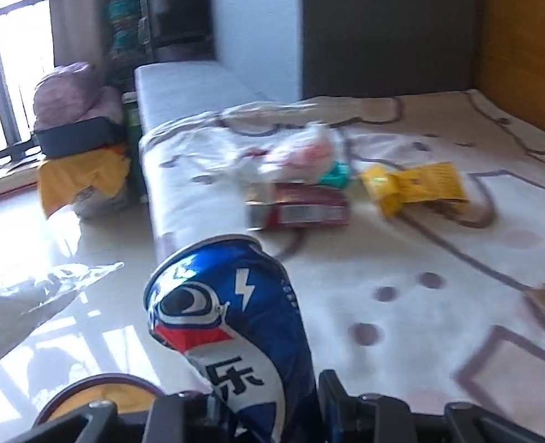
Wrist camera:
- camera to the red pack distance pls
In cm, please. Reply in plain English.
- The z-distance from the camera to the red pack is 34.8 cm.
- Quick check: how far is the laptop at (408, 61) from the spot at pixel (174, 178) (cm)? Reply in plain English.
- I can't answer that: there isn't a laptop in the photo.
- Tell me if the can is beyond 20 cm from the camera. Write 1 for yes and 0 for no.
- 0
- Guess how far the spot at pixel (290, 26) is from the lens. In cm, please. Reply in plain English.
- The distance from the camera to the spot at pixel (290, 26) is 58.4 cm.
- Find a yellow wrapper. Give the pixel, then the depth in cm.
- (419, 183), 38.2 cm
